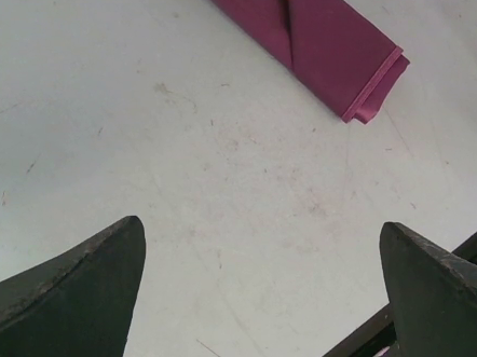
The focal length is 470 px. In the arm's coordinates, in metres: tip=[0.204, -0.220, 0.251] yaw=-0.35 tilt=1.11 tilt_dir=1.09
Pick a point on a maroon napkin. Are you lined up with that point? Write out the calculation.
Maroon napkin: at (348, 63)
Going straight down, the gripper lands at: (192, 259)
Error right in the picture ≈ 0.136 m
Error up in the picture ≈ 0.176 m
Picture right, in the arm's axes = (cos(yaw), sin(yaw)) = (cos(-0.35), sin(-0.35)) = (0.939, -0.343)
Picture up, in the arm's axes = (-sin(yaw), cos(yaw)) = (0.343, 0.939)
Move = error right × picture right + error up × picture up = 0.136 × (0.939, -0.343) + 0.176 × (0.343, 0.939) = (0.188, 0.119) m
New position = tip + move = (0.204, -0.220) + (0.188, 0.119) = (0.392, -0.101) m
Distance to move = √(0.188² + 0.119²) = 0.222 m
Lined up (within 0.02 m)? 0.222 ≥ 0.02, so no
